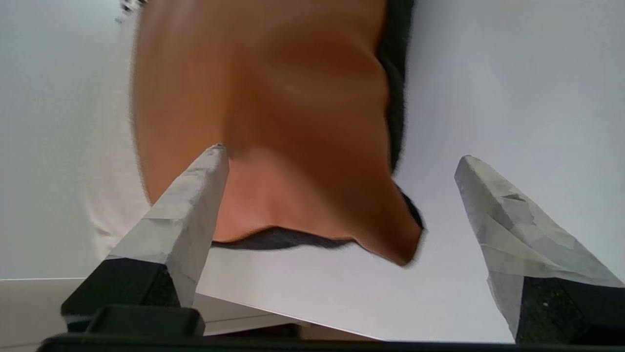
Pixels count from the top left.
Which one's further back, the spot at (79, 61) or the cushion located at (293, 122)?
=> The spot at (79, 61)
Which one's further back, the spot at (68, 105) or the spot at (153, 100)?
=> The spot at (68, 105)
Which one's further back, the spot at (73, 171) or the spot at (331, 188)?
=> The spot at (73, 171)
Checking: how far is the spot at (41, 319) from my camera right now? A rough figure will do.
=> Approx. 43 cm
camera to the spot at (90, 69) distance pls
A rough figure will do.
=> Approx. 49 cm
